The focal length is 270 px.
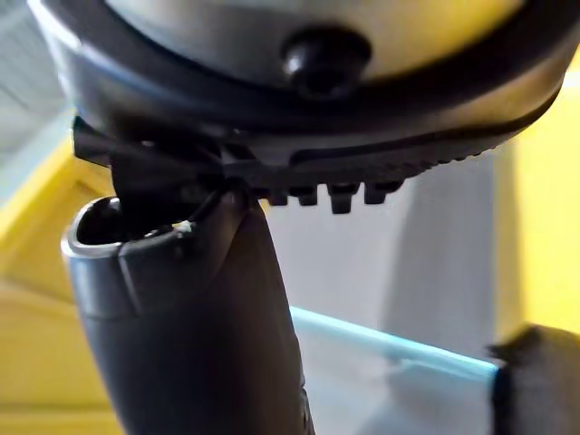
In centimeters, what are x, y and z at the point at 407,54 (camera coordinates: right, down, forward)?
(2.2, -3.3, 5.4)

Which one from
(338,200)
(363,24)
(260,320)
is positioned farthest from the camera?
(338,200)

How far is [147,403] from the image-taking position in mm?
64

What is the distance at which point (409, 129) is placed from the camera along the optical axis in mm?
59

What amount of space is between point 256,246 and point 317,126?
0.035 meters

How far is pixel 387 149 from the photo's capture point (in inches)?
2.54

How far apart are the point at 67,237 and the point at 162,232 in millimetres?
29

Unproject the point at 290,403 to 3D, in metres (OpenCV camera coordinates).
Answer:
(-0.002, 0.057, 0.086)

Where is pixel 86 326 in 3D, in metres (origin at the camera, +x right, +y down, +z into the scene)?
(-0.047, 0.024, 0.061)

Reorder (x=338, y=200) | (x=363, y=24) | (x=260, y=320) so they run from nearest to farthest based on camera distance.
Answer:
1. (x=363, y=24)
2. (x=260, y=320)
3. (x=338, y=200)

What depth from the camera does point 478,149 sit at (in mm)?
69

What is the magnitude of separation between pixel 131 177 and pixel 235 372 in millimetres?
54

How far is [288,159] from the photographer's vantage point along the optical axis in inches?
2.58

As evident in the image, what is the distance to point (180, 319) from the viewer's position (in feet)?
0.185

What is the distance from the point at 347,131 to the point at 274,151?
0.017 metres

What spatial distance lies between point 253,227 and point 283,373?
4.6 cm

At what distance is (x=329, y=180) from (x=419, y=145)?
0.078 ft

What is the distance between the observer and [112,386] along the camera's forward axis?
66 mm

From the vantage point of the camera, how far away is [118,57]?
0.174 ft

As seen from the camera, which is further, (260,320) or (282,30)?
(260,320)

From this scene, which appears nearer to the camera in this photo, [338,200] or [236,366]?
[236,366]

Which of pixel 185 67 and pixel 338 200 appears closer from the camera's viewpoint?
pixel 185 67

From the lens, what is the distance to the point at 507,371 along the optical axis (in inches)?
9.23
